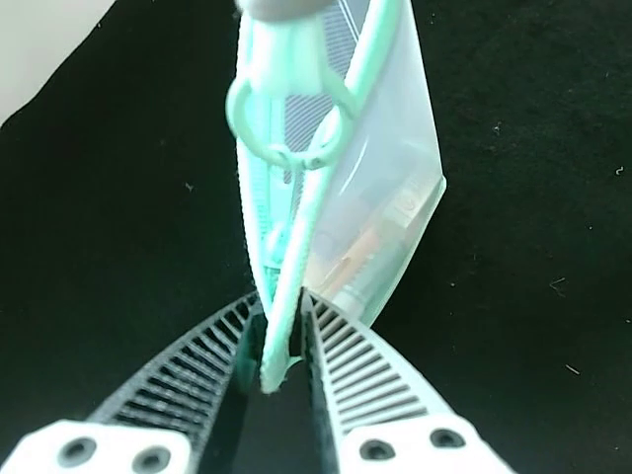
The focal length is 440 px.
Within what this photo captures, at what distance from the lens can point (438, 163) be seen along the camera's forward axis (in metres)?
0.29

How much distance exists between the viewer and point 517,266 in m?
0.27

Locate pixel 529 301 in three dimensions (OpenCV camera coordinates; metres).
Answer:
(0.126, 0.035, 0.263)

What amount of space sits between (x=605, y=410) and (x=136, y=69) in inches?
16.68

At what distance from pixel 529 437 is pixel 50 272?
39.4cm

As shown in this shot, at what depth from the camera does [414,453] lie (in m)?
0.07

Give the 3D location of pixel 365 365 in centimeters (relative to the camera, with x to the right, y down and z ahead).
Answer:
(1.2, 2.8, 10.2)

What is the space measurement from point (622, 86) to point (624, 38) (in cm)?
3.1

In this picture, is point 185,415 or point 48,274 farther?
point 48,274

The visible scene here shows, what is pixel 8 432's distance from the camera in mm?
390

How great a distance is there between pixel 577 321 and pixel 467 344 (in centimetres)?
6.1

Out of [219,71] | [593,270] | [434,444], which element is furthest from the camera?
[219,71]

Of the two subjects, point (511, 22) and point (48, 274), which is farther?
point (48, 274)

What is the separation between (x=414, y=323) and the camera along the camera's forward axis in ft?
0.93

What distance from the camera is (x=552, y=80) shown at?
0.28m

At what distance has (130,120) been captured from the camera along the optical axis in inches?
15.28

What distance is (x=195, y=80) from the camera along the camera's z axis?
371 mm

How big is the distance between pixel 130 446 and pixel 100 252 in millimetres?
345

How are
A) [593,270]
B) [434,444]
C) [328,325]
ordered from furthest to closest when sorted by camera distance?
[593,270]
[328,325]
[434,444]

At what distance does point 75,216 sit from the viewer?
1.301ft

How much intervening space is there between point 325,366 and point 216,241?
0.836 ft

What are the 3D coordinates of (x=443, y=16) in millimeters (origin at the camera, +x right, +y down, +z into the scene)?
(87, -153, 304)
